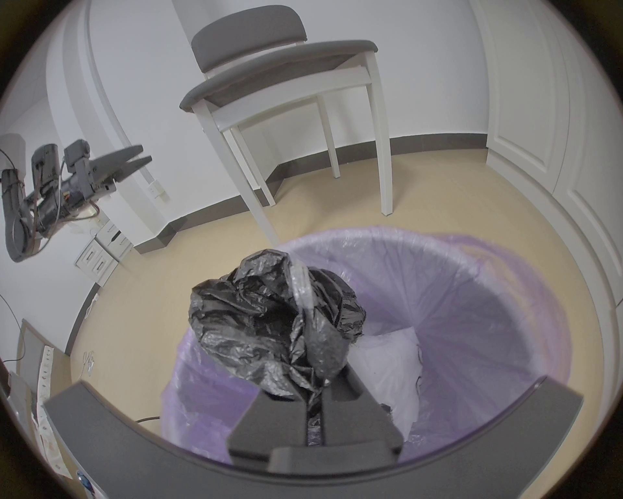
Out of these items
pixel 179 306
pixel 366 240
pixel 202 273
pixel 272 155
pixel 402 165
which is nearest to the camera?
pixel 366 240

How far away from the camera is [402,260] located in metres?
0.110

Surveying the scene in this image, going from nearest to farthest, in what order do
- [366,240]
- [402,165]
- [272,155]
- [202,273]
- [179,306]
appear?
1. [366,240]
2. [179,306]
3. [202,273]
4. [402,165]
5. [272,155]

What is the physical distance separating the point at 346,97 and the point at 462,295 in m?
0.885

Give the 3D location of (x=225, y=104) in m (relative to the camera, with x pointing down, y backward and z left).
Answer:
(-0.246, -0.209, 0.146)

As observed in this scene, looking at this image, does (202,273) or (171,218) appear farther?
(171,218)

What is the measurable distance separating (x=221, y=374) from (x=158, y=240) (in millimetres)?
1208

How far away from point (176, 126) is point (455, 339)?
974mm

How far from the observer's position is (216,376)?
95 millimetres

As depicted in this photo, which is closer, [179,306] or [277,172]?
[179,306]

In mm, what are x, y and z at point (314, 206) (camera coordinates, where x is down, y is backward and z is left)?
(-163, -623, -13)

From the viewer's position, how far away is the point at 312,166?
2.829 ft

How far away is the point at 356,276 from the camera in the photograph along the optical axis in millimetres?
134

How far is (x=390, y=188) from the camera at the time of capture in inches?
16.37

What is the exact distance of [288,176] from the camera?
0.920 meters

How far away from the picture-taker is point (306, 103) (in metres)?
0.510

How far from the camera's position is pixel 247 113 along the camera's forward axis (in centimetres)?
22.9

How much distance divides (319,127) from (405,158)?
1.478 ft

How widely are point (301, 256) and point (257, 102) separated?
11.18 inches

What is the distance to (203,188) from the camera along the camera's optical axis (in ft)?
2.345

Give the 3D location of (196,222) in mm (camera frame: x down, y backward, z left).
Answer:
(-166, -885, 689)

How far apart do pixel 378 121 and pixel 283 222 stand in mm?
444

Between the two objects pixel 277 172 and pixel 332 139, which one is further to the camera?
pixel 277 172
